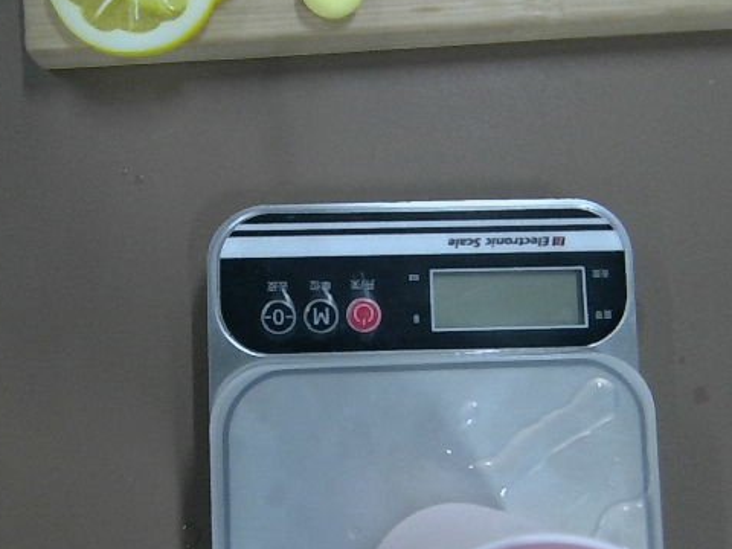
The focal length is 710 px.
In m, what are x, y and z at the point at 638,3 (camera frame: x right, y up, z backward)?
(0.098, 0.098, -0.270)

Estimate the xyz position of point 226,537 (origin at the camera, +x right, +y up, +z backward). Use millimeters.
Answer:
(-43, -81, -212)

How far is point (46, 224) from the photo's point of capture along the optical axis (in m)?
0.253

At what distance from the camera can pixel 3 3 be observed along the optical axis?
26.1cm

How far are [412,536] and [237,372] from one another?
76mm

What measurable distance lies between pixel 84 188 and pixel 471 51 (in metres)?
0.154

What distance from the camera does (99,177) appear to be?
25.7cm

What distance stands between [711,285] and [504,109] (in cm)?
10.3

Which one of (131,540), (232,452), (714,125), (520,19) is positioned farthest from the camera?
(714,125)

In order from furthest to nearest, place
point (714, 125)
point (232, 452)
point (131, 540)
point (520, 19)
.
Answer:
point (714, 125) > point (520, 19) > point (131, 540) > point (232, 452)

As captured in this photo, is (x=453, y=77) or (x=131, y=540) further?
(x=453, y=77)

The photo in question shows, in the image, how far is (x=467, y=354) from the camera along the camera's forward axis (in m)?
0.233

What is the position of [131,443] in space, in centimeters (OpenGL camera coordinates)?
(-8.4, -6.1, -24.8)

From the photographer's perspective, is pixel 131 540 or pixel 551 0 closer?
pixel 131 540

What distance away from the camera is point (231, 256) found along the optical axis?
0.238 meters

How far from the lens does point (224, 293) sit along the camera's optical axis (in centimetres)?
23.6

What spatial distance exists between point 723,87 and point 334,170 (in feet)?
0.507

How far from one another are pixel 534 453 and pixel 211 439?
0.334ft

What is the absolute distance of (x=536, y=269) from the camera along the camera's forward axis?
0.249 m

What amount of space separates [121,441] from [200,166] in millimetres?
104

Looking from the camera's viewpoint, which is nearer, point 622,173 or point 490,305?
point 490,305

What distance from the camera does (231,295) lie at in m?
0.236

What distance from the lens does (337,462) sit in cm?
21.8
